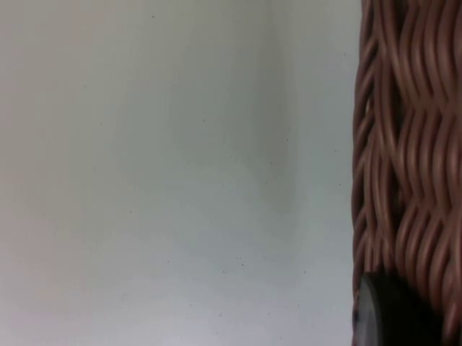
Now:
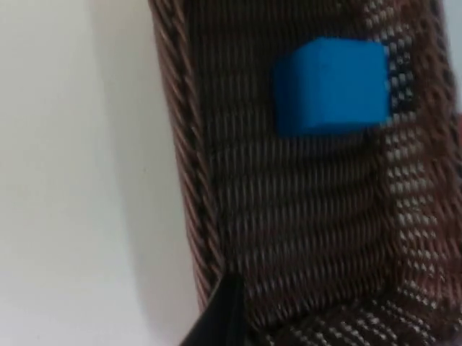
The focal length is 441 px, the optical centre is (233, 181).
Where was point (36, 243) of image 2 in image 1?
[21, 286]
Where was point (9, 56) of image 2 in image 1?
[1, 101]
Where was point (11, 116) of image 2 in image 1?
[2, 161]
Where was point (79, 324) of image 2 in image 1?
out of view
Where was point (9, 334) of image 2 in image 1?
out of view
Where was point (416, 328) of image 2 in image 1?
out of view
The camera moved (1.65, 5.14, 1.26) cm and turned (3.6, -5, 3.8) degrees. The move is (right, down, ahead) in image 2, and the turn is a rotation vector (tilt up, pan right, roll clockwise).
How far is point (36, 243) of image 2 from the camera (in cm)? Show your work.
Same point in image 1: (21, 286)
Lens distortion: small
With the camera's turn undone = (21, 286) rotated by (-3.6, 5, -3.8) degrees = (71, 324)
Shift in y = 324 - 243 = 81 px
Pixels from centre = 324 - 181 = 143 px
Depth = (focal length * move down - pixels from centre * move ahead) / shift = (441 * 5.14 - 143 * 1.26) / 81 = (2266.74 - 180.18) / 81 = 2086.56 / 81 = 25.8 cm
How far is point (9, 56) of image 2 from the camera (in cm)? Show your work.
Same point in image 1: (1, 101)
Lens distortion: small
With the camera's turn undone = (1, 101) rotated by (-3.6, 5, -3.8) degrees = (46, 145)
Shift in y = 145 - 56 = 89 px
Pixels from centre = 145 - 181 = -36 px
Depth = (focal length * move down - pixels from centre * move ahead) / shift = (441 * 5.14 - (-36) * 1.26) / 89 = (2266.74 - (-45.36)) / 89 = 2312.1 / 89 = 26.0 cm
